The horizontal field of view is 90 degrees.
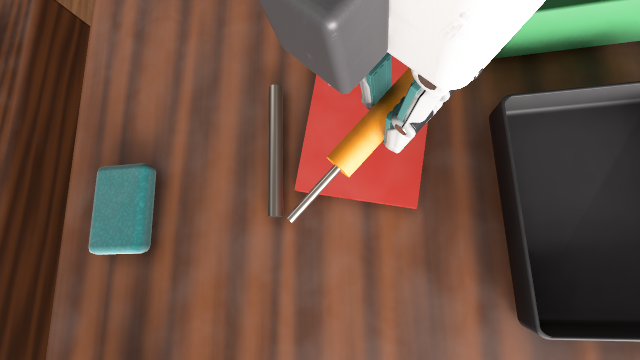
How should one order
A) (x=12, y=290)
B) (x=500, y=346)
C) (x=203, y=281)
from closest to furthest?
(x=500, y=346) < (x=203, y=281) < (x=12, y=290)

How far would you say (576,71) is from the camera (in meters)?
0.28

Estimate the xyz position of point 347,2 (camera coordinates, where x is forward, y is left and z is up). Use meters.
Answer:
(0.072, -0.006, 0.039)

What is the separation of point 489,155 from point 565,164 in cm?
5.7

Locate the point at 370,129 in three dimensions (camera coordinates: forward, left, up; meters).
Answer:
(0.204, -0.032, 0.032)

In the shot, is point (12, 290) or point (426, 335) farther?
point (12, 290)

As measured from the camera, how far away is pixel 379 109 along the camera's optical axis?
20.5cm

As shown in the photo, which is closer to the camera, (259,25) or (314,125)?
(314,125)

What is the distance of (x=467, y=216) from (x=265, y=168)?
0.19 metres

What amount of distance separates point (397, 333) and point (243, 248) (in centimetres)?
15.6

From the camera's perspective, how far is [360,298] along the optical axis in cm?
27.8

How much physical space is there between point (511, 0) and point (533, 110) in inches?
10.20

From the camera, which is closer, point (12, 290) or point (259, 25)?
point (259, 25)

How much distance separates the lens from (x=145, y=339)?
1.008ft

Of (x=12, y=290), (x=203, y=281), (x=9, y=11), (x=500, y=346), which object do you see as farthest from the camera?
(x=9, y=11)

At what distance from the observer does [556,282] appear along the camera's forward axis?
25.0cm

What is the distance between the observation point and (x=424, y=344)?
262 millimetres

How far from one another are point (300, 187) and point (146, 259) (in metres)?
0.17

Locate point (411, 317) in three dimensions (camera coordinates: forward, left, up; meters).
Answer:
(0.268, -0.076, -0.114)

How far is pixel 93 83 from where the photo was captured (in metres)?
0.38

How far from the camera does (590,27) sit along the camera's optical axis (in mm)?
256

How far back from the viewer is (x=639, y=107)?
0.865ft

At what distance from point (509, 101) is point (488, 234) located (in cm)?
11.0
